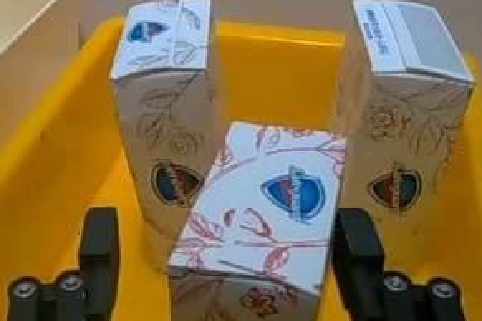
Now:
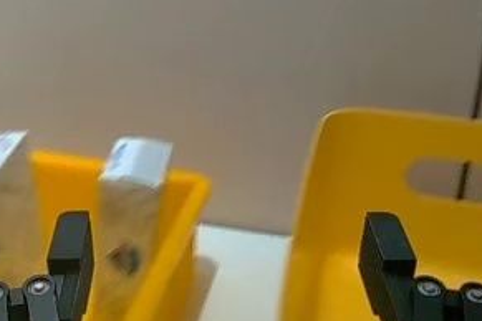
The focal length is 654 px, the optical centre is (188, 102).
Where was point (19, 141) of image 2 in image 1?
[208, 14]
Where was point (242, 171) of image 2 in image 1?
[473, 33]
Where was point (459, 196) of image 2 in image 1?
out of view
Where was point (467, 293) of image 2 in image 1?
on the gripper
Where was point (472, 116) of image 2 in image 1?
out of view
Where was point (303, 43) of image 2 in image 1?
out of view
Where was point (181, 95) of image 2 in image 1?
out of view
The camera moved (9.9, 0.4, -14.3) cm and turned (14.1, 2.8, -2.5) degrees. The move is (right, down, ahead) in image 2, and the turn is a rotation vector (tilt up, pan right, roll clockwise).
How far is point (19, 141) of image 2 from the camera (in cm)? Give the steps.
In image 1: (208, 14)
Lens distortion: small
Without the rotation = (208, 14) rotated by (-14.1, -2.8, 2.5) degrees = (176, 176)
Disparity in x = 176 − 19 = 157 px
Pixels from centre = 176 − 188 = -12 px
Depth = (focal length × move right − pixels from centre × move ahead) ÷ disparity = (654 × 9.9 − (-12) × (-14.3)) ÷ 157 = (6474.6 − 171.6) ÷ 157 = 6303 ÷ 157 = 40.1 cm
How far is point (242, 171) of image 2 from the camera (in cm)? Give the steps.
In image 1: (473, 33)
Lens distortion: small
Without the rotation = (473, 33) rotated by (-14.1, -2.8, 2.5) degrees = (437, 206)
Disparity in x = 437 − 242 = 195 px
Pixels from centre = 437 − 188 = 249 px
Depth = (focal length × move right − pixels from centre × move ahead) ÷ disparity = (654 × 9.9 − 249 × (-14.3)) ÷ 195 = (6474.6 − (-3560.7)) ÷ 195 = 10035.3 ÷ 195 = 51.5 cm
